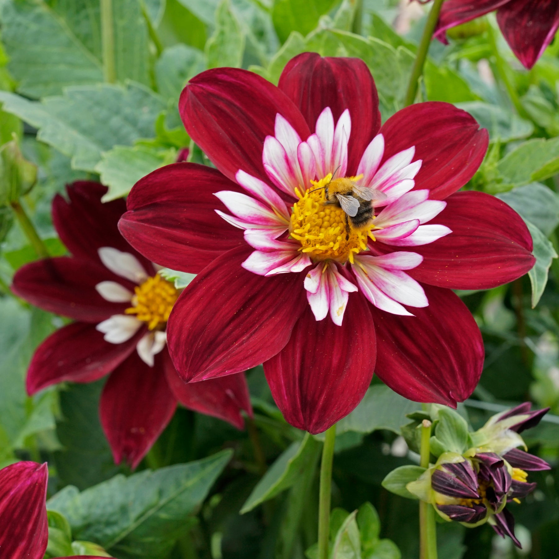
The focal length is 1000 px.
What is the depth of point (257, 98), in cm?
23.8
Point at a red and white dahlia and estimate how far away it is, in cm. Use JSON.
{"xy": [317, 245], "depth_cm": 24.5}
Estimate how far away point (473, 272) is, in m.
0.230
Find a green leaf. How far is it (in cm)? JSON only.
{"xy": [284, 472], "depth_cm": 25.9}
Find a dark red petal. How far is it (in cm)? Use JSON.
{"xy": [232, 318], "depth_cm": 22.7}
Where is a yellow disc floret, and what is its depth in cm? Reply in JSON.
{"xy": [324, 226], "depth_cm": 24.8}
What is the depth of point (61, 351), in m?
0.285
